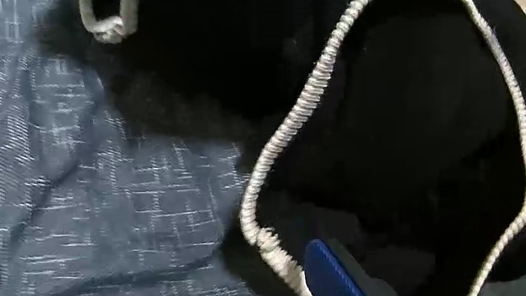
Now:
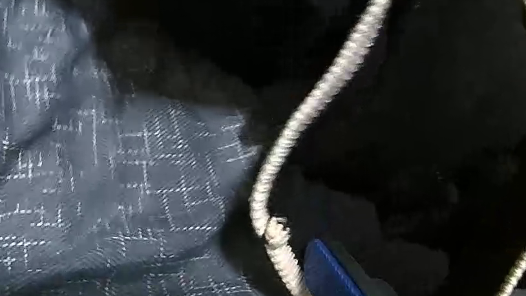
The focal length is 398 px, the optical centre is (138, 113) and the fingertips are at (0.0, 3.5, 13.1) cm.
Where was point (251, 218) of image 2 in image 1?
[242, 231]
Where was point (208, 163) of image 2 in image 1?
[209, 189]
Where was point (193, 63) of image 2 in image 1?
[196, 105]
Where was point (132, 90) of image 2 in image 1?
[143, 133]
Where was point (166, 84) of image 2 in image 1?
[172, 125]
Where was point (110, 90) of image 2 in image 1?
[124, 134]
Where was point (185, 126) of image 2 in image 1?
[189, 161]
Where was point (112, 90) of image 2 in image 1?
[126, 134]
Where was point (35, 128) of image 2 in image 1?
[65, 168]
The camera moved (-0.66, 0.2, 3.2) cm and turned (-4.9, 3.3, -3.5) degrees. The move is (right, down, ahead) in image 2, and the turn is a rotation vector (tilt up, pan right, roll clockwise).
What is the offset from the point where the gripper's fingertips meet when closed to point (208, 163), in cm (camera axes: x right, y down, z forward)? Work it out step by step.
Match in image 1: (209, 189)
Lens distortion: small
Without the rotation = (209, 189) rotated by (4.9, -3.3, 3.5) degrees = (181, 157)
Shift in x = 181 - 208 = -27 px
Pixels from centre = 181 - 138 = 43 px
Depth = (focal length * move right - pixels from centre * move ahead) / shift = (398 * (-0.66) - 43 * 3.2) / (-27) = (-262.68 - 137.6) / (-27) = -400.28 / (-27) = 14.8 cm
Right of the camera = (x - centre x) * depth / focal length = (208 - 138) * 14.8 / 398 = 2.6 cm
Down from the camera = (y - centre y) * depth / focal length = (163 - 113) * 14.8 / 398 = 1.9 cm
Offset = (right, down, depth) - fingertips = (2.6, 1.9, 14.8) - (0.0, 3.5, 13.1) = (2.6, -1.6, 1.7) cm
Is that point where the fingertips would close? no
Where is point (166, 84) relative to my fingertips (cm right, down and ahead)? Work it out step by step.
Match in image 1: (172, 125)
Lens distortion: small
Without the rotation = (172, 125) rotated by (4.9, -3.3, 3.5) degrees = (149, 92)
Shift in x = 149 - 166 = -17 px
Pixels from centre = 149 - 138 = 11 px
Depth = (focal length * move right - pixels from centre * move ahead) / shift = (398 * (-0.66) - 11 * 3.2) / (-17) = (-262.68 - 35.2) / (-17) = -297.88 / (-17) = 17.5 cm
Right of the camera = (x - centre x) * depth / focal length = (166 - 138) * 17.5 / 398 = 1.2 cm
Down from the camera = (y - centre y) * depth / focal length = (84 - 113) * 17.5 / 398 = -1.3 cm
Offset = (right, down, depth) - fingertips = (1.2, -1.3, 17.5) - (0.0, 3.5, 13.1) = (1.2, -4.8, 4.4) cm
Is that point where the fingertips would close? no
